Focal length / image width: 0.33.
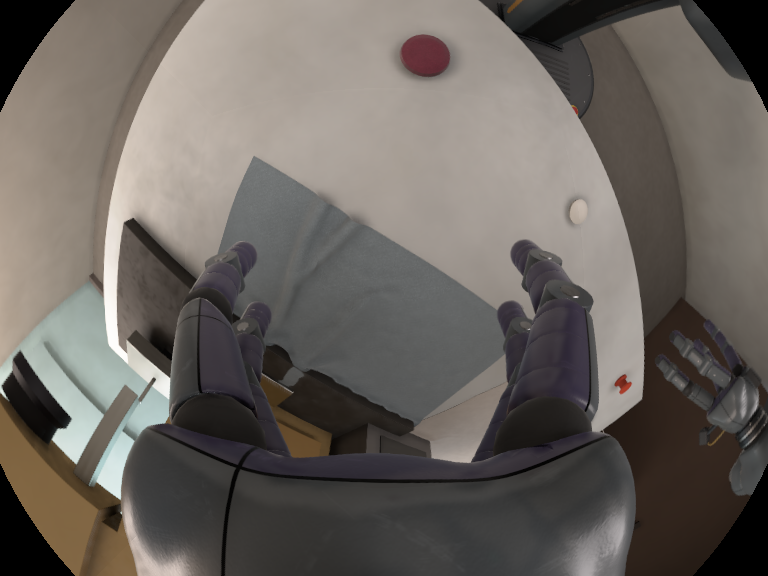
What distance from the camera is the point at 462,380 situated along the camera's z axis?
1.657ft

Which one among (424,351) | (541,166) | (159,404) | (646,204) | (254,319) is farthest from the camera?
(159,404)

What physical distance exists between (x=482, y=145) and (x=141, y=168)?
574 mm

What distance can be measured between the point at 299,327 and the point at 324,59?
42.6 cm

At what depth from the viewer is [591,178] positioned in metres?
0.29

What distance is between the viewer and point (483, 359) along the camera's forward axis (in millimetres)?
473

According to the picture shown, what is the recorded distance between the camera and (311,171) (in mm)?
306

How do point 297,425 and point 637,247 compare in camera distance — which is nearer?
point 297,425

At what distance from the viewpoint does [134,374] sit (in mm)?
1251

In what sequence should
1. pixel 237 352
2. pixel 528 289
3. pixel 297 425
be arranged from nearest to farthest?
pixel 237 352
pixel 528 289
pixel 297 425

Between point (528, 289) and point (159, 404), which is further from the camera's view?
point (159, 404)

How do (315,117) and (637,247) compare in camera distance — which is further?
(637,247)

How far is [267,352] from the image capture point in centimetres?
43.2

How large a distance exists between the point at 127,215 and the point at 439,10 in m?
0.65

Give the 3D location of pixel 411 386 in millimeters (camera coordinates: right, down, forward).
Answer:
(59, 210, 513)

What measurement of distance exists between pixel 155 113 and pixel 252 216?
288mm

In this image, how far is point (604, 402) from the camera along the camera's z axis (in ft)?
2.06

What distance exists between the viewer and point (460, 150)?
11.38 inches

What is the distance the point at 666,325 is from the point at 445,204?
2852mm

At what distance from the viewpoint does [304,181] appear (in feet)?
1.03

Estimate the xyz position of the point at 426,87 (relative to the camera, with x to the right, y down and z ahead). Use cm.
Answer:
(5.4, -25.2, 24.8)

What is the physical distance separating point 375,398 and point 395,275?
305 millimetres

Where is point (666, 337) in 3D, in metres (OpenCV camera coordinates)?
(2.648, 0.464, 1.278)
